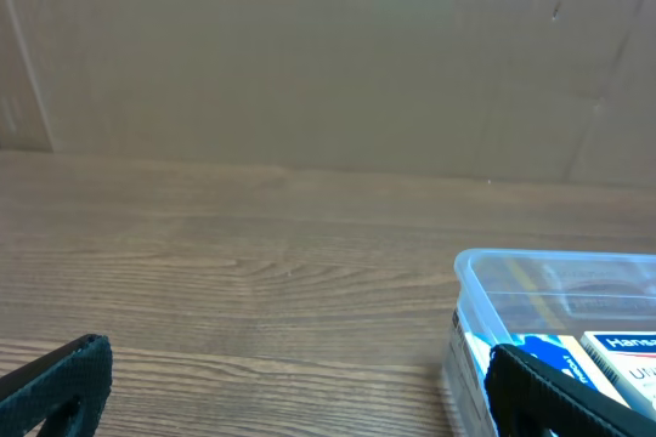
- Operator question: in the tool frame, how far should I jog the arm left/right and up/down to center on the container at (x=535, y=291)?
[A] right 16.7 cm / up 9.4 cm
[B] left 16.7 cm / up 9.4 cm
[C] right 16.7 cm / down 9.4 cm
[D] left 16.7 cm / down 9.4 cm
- C
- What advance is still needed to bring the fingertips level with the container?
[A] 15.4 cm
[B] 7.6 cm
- A
